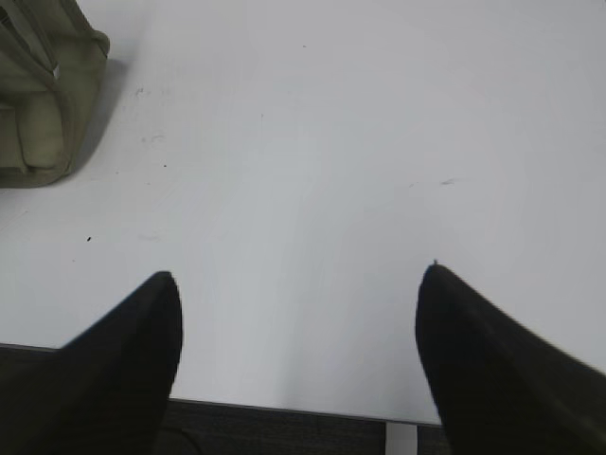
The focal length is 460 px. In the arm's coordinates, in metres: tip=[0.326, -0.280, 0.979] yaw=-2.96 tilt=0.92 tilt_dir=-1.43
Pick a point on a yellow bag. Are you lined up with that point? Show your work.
Yellow bag: at (43, 105)
Where the gripper would land if lowered vertically: (281, 402)
Error right in the image ≈ -0.186 m
Error up in the image ≈ 0.212 m
Image right, in the arm's axes = (cos(yaw), sin(yaw)) = (cos(-2.96), sin(-2.96)) = (-0.984, -0.181)
Image up, in the arm's axes = (-sin(yaw), cos(yaw)) = (0.181, -0.984)
Move = error right · image right + error up · image up = -0.186 · (-0.984, -0.181) + 0.212 · (0.181, -0.984) = (0.221, -0.175) m
New position = tip + move = (0.326, -0.280) + (0.221, -0.175) = (0.547, -0.455) m
Length of the move = √(0.221² + (-0.175)²) = 0.282 m
Lined up (within 0.02 m)? 0.282 ≥ 0.02, so no
